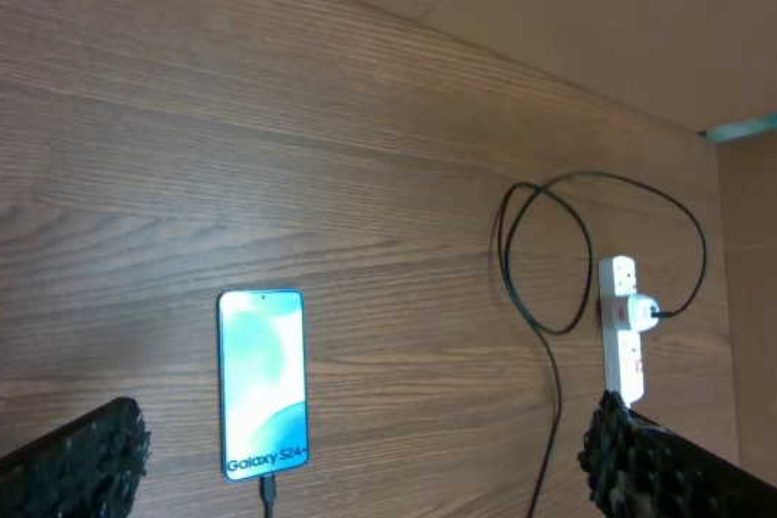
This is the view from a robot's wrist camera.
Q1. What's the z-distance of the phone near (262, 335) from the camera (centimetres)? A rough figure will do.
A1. 41

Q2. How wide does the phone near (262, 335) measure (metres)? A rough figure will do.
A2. 0.07

